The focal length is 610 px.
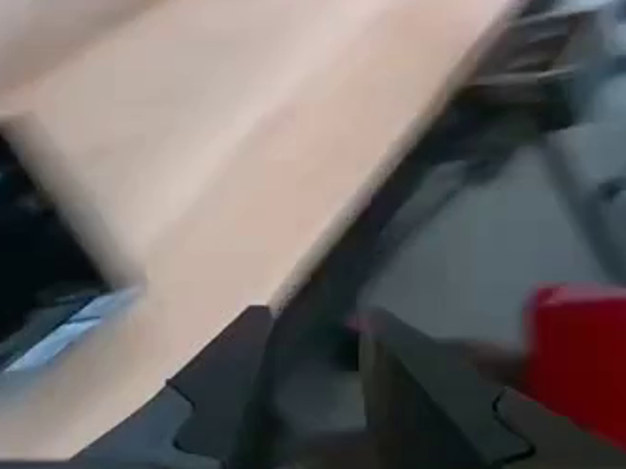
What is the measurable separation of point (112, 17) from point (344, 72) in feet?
0.310

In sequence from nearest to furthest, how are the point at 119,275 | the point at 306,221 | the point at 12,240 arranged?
the point at 12,240, the point at 119,275, the point at 306,221

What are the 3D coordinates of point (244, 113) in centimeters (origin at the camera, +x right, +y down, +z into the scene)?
(-2.5, -4.4, 22.0)

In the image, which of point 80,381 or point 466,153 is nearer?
point 80,381

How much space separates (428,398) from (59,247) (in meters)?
0.136

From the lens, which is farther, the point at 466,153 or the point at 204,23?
the point at 466,153

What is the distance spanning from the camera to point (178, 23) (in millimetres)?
202

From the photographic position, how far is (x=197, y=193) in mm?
211

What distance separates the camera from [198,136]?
0.689 ft

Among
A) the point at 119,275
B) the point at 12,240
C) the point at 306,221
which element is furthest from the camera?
the point at 306,221

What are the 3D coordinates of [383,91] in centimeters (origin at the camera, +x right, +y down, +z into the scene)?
(2.9, -6.0, 25.8)

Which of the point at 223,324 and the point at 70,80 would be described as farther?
the point at 223,324

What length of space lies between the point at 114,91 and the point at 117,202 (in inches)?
1.40

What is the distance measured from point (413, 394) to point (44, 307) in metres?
0.130

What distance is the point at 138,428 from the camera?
0.201 feet

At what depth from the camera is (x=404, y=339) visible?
0.093 m

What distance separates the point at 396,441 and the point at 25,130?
0.146 meters

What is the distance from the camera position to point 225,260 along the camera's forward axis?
22.0cm

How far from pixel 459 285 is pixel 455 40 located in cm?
11.2

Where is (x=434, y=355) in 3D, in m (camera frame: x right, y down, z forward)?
(0.017, 0.017, 0.088)

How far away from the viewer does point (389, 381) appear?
0.088m

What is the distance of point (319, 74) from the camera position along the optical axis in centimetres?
23.8

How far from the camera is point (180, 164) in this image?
0.207 m
